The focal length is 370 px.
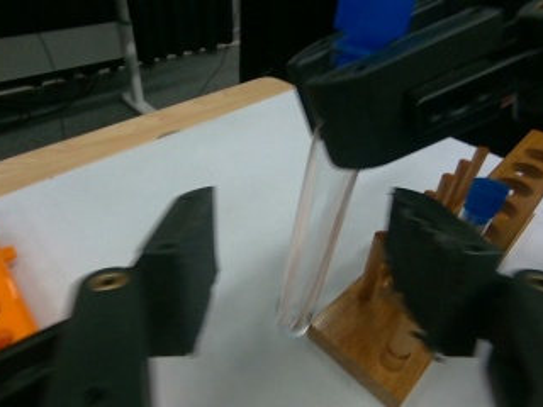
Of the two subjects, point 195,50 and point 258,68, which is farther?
point 195,50

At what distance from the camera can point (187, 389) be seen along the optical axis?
213 mm

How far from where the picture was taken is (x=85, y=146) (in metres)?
0.435

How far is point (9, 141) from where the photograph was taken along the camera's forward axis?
151.0 cm

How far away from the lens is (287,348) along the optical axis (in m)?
0.237

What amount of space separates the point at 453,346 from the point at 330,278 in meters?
0.206

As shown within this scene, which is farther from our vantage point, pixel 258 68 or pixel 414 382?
pixel 258 68

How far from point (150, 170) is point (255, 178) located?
0.108 meters

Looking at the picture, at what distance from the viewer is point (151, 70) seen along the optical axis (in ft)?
7.162

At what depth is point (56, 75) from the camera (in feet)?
6.242

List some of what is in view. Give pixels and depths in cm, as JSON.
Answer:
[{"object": "tube", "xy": [316, 236], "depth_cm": 11.2}]

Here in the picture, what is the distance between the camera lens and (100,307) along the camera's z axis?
0.062 m

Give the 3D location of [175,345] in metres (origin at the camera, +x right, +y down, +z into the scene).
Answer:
(-0.021, 0.031, 0.080)

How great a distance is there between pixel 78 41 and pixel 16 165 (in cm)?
136.6

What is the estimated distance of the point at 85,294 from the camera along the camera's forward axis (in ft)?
0.213

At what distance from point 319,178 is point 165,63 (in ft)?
7.986

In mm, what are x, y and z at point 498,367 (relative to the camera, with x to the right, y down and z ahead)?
(43, 31, 69)

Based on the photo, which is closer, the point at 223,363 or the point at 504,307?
the point at 504,307
